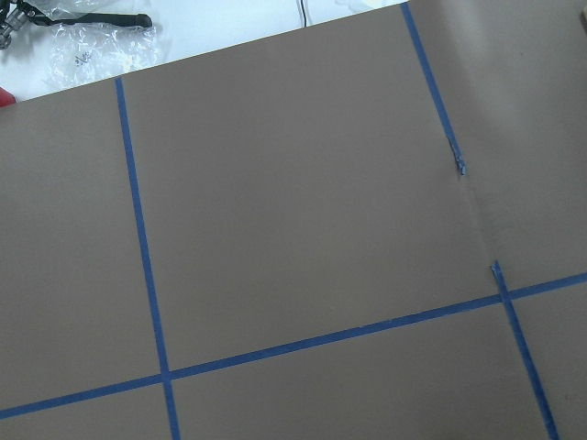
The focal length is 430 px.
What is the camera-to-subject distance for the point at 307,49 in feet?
1.85

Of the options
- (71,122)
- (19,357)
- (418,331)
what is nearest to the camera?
(418,331)

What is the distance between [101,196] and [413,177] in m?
0.40

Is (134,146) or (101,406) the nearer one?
(101,406)

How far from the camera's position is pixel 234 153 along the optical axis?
21.46 inches

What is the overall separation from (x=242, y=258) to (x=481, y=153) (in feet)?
1.04

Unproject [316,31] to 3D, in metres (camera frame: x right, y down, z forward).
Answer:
(0.030, -0.255, 0.569)

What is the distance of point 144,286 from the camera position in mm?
521

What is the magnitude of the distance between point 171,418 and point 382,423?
23.9 cm

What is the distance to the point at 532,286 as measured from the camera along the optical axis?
19.00 inches

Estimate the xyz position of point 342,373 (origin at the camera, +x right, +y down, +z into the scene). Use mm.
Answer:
(55, 171, 481)

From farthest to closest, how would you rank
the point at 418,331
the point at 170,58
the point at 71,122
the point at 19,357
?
the point at 170,58
the point at 71,122
the point at 19,357
the point at 418,331

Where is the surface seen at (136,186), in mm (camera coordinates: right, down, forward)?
(-203, -46, 548)

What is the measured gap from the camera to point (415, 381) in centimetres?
47.3

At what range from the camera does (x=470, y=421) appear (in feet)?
1.51

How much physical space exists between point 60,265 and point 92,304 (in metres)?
0.07

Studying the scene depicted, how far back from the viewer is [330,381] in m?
0.48

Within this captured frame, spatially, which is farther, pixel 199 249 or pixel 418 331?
pixel 199 249

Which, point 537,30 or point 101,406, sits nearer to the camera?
point 101,406

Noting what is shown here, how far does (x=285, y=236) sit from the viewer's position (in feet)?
1.70

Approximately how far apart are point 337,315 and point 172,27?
54.0 centimetres

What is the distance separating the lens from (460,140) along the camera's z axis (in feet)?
1.72

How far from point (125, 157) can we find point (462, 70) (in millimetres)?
449
